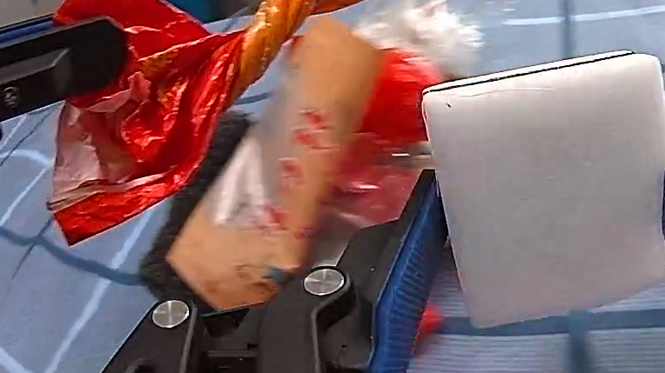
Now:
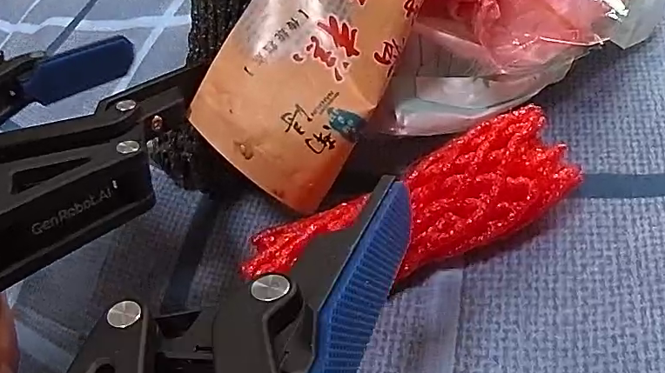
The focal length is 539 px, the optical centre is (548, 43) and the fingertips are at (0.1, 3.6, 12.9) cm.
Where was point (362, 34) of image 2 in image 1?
[290, 215]
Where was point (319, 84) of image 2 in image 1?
[259, 248]
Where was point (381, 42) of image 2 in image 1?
[300, 222]
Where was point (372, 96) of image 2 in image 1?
[297, 258]
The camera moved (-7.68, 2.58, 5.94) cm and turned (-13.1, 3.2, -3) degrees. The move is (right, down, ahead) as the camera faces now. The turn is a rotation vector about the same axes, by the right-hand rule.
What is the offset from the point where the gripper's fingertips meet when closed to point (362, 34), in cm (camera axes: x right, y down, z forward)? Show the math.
In image 1: (290, 215)
Lens distortion: too large to triangulate
Depth by eye ≈ 16.6 cm
Right of the camera ≈ -6.0 cm
Down from the camera ≈ -0.3 cm
Offset = (right, down, depth) - fingertips = (-6.0, -0.3, 16.6) - (0.1, 3.6, 12.9) = (-6.1, -3.9, 3.7) cm
Would the fingertips close on that exact spot? no
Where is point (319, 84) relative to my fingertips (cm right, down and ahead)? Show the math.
In image 1: (259, 248)
Lens distortion: too large to triangulate
Depth by eye ≈ 15.9 cm
Right of the camera ≈ -7.2 cm
Down from the camera ≈ 1.3 cm
Offset = (right, down, depth) - fingertips = (-7.2, 1.3, 15.9) - (0.1, 3.6, 12.9) = (-7.3, -2.3, 3.0) cm
Would the fingertips close on that exact spot? no
